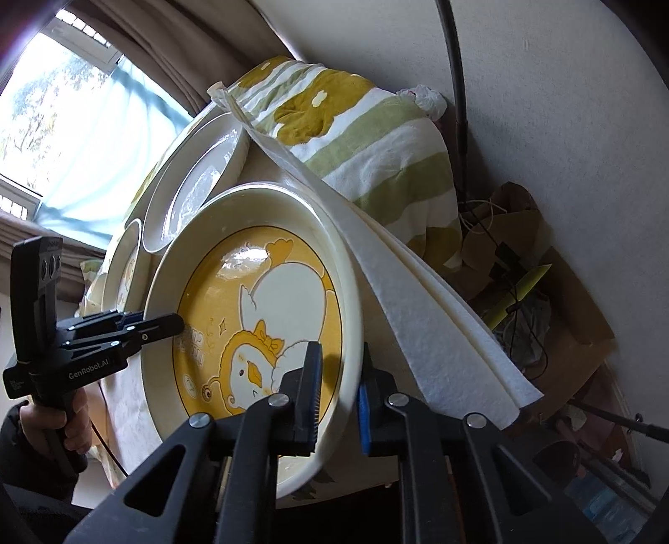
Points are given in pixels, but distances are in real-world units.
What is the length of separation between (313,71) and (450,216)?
547mm

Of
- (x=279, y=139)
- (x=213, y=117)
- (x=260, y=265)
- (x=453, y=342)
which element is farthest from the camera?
(x=279, y=139)

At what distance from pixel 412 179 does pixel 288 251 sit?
32.1 cm

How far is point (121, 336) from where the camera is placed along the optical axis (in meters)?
0.15

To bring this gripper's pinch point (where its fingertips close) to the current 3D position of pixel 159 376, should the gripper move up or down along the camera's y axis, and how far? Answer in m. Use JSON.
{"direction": "down", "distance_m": 0.041}

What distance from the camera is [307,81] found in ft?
1.72

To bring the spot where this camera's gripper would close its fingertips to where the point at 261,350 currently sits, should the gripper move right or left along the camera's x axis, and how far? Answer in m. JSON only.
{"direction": "left", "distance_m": 0.047}

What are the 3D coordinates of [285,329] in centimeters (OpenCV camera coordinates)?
(-2.9, 2.6, 14.6)

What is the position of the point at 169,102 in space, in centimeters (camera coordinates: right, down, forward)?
(-86.2, -94.9, 85.7)

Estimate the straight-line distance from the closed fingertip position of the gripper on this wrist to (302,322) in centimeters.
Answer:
2.9

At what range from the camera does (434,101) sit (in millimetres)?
448

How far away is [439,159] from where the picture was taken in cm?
38.1

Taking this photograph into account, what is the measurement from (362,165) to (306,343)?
0.34 metres

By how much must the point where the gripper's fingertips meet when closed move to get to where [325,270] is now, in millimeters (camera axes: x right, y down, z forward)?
(-7, -45, 12)

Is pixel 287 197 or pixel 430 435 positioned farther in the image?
pixel 287 197

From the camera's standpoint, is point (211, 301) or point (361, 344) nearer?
point (361, 344)

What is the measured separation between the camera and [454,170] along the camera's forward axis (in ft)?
1.39

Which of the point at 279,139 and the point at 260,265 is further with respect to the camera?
the point at 279,139

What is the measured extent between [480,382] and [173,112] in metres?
1.57

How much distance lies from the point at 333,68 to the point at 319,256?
0.99 metres

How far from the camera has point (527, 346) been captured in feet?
1.95

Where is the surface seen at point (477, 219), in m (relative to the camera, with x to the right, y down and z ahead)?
(0.309, -0.144, 0.487)

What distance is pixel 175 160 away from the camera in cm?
26.7

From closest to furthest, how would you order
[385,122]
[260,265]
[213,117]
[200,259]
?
[260,265], [200,259], [213,117], [385,122]

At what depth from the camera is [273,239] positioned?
16.5 cm

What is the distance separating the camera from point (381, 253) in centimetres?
10.6

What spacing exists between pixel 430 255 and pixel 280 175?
0.41 m
